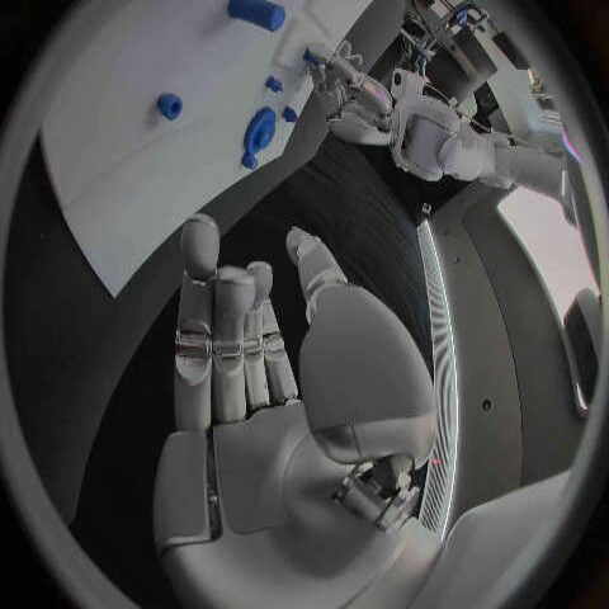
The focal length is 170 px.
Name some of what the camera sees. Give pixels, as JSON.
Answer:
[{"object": "bare palm", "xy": [273, 449]}]

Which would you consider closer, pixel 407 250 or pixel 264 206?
pixel 264 206

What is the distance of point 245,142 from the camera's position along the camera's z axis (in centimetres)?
18.7

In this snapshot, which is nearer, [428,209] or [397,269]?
[397,269]

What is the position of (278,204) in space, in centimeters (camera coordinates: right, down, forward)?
(-11.0, -41.5, 82.8)

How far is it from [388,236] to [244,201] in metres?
1.540

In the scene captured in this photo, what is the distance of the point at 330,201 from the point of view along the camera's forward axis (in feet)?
3.659

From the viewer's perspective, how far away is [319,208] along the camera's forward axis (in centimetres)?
100.6

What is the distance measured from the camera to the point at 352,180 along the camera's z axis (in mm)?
1519

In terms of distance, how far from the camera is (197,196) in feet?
0.572

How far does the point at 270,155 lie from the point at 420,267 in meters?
2.124

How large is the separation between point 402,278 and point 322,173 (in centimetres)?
98.6

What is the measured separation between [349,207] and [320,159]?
1.612ft

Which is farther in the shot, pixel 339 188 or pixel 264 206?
pixel 339 188

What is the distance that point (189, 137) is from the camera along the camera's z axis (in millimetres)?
107

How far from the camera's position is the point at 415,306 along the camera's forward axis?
129.1 centimetres

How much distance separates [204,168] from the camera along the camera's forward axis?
0.155 metres

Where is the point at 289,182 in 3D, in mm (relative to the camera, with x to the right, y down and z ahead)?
(-60, -604, 951)
